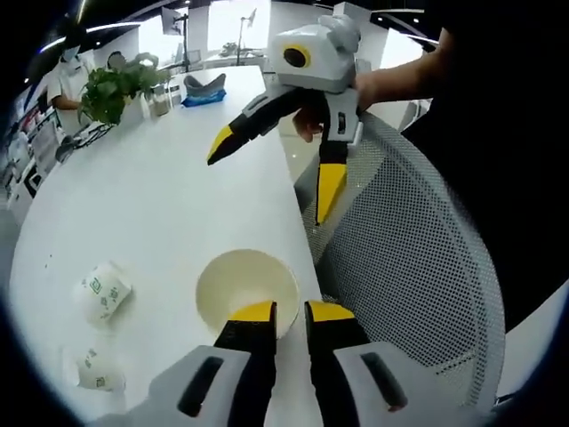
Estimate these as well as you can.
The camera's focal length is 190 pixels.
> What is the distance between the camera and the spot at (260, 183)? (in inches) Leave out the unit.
13.0
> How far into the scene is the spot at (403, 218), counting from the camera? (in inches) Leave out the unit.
7.8
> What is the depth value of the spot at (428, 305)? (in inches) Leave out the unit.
5.8
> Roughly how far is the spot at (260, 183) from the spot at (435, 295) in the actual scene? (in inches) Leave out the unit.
12.3
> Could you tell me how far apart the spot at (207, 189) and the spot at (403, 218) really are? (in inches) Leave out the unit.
12.1
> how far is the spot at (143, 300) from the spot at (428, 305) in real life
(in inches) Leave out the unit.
13.8
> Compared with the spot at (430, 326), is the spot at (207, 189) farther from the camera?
Yes
